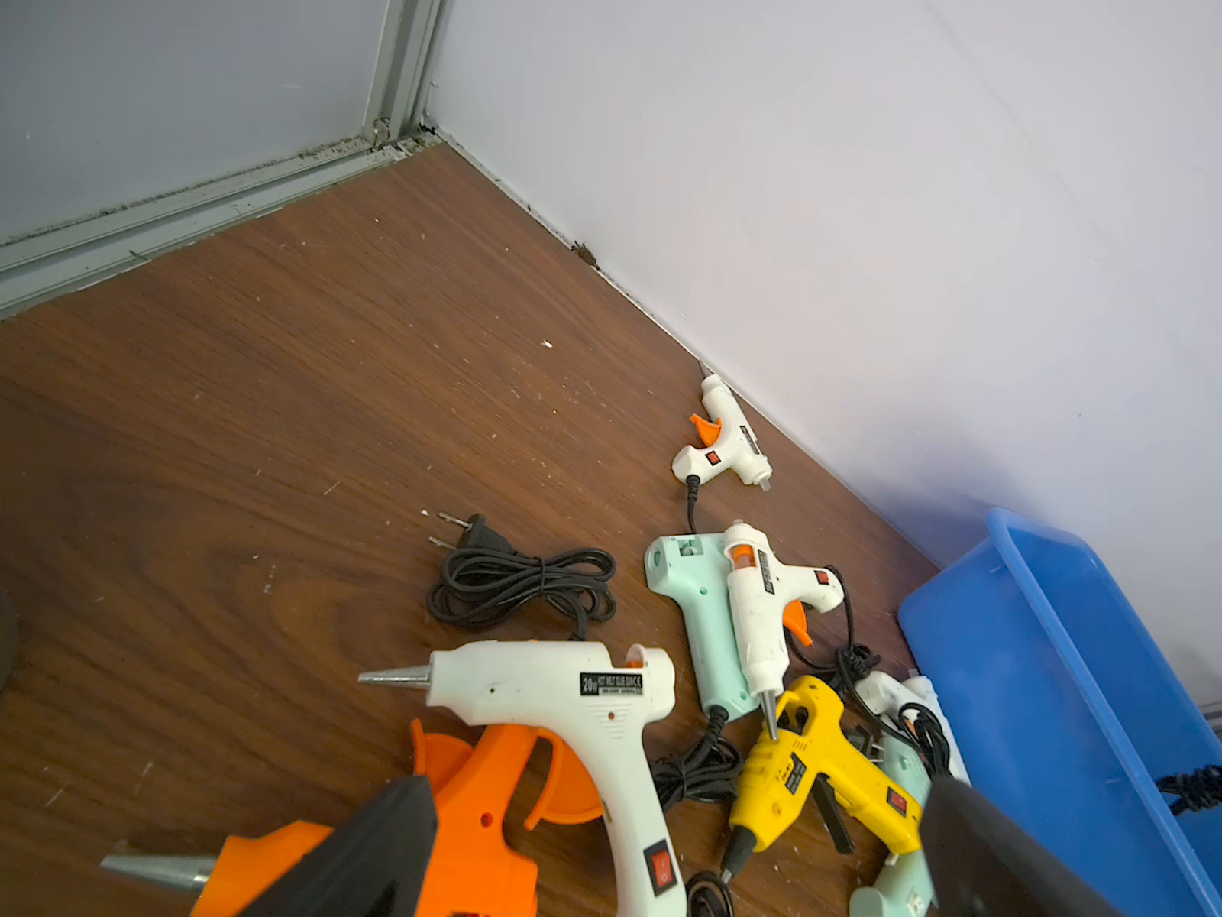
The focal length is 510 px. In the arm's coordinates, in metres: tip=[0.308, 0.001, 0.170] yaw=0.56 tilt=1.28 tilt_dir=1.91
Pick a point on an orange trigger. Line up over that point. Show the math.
Orange trigger: pixel (570, 786)
Spot straight below the gripper: (414, 892)
Gap right in the picture ≈ 0.041 m
Gap up in the picture ≈ 0.032 m
Picture right, in the arm's axes = (cos(yaw), sin(yaw)) = (cos(0.56), sin(0.56)) = (0.847, 0.531)
Picture up, in the arm's axes = (-sin(yaw), cos(yaw)) = (-0.531, 0.847)
Move = gap right * picture right + gap up * picture up = 0.041 * (0.847, 0.531) + 0.032 * (-0.531, 0.847) = (0.018, 0.049) m
Target = tip + move = (0.308, 0.001) + (0.018, 0.049) = (0.326, 0.050) m
Distance to move = sqrt(0.018^2 + 0.049^2) = 0.052 m
Already lined up (within 0.02 m)? 0.052 >= 0.02, so no
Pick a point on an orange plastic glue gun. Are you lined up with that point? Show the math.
Orange plastic glue gun: pixel (481, 827)
Spot straight below the gripper: (414, 892)
Gap right in the picture ≈ 0.013 m
Gap up in the picture ≈ 0.018 m
Picture right, in the arm's axes = (cos(yaw), sin(yaw)) = (cos(0.56), sin(0.56)) = (0.847, 0.531)
Picture up, in the arm's axes = (-sin(yaw), cos(yaw)) = (-0.531, 0.847)
Move = gap right * picture right + gap up * picture up = 0.013 * (0.847, 0.531) + 0.018 * (-0.531, 0.847) = (0.001, 0.022) m
Target = tip + move = (0.308, 0.001) + (0.001, 0.022) = (0.309, 0.023) m
Distance to move = sqrt(0.001^2 + 0.022^2) = 0.022 m
Lined up (within 0.02 m)? 0.022 >= 0.02, so no
